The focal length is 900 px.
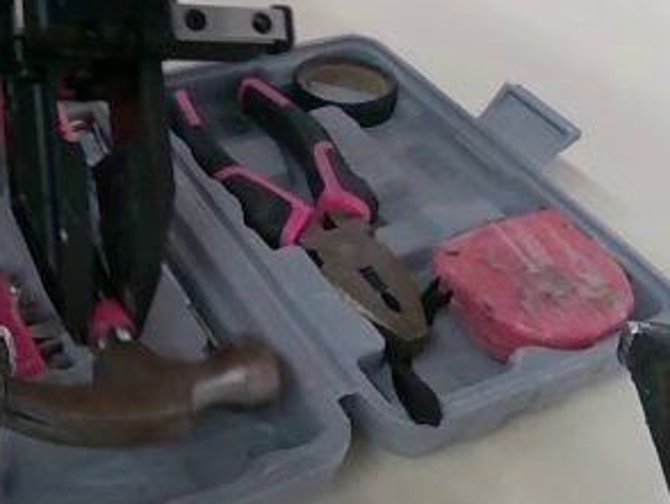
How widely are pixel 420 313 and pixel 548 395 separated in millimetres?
45

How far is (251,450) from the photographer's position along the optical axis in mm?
237

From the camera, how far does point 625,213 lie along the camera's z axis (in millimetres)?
357

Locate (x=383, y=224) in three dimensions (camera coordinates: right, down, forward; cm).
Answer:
(1.6, -0.9, 32.0)

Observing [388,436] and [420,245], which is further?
[420,245]

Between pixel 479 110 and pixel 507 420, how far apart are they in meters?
0.179

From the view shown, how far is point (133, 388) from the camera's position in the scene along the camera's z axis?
0.737 ft

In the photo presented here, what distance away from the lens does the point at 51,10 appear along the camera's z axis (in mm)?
207

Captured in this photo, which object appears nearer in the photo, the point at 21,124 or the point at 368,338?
the point at 21,124

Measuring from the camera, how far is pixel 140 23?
0.716 feet

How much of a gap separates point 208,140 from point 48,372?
5.04 inches

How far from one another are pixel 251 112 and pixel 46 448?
0.178m

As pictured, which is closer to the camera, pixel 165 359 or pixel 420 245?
pixel 165 359

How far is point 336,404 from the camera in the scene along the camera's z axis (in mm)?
246

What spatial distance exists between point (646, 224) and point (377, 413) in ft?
0.518

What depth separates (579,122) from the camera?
40.6 centimetres

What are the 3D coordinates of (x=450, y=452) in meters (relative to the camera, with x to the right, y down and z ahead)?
(0.032, 0.057, 0.256)

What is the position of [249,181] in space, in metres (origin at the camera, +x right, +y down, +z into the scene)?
(-0.031, -0.025, 0.319)

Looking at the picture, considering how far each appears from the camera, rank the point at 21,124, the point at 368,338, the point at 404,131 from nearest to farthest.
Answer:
the point at 21,124 < the point at 368,338 < the point at 404,131

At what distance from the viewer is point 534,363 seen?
0.890ft

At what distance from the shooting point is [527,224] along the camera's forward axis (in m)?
0.316

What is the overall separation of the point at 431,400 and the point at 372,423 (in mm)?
18

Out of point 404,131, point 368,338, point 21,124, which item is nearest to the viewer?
point 21,124
